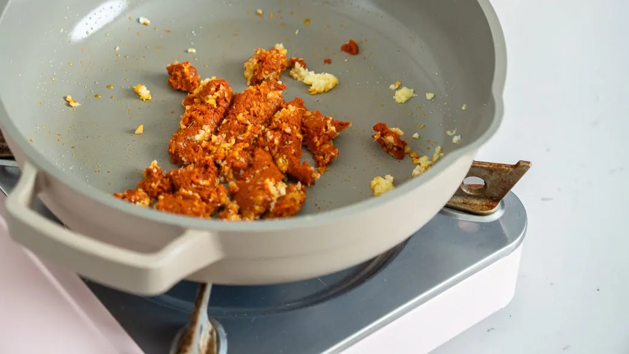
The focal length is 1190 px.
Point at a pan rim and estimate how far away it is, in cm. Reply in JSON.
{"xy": [209, 222], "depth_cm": 53.1}
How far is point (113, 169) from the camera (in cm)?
68.9
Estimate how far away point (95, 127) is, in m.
0.71
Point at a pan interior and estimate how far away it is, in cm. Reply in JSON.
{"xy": [224, 28], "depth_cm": 79.3}
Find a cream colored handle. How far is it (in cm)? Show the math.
Pixel: (101, 252)
Edge pixels: (6, 217), (212, 263)
Apparent size = √((212 − 6)² + (263 − 217)²) = 211 px
Physical size ≈ 9.3 cm
Distance = focal length × physical size ÷ apparent size = 1190 × 9.3 ÷ 211 = 52.5 cm
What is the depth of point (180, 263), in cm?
52.6
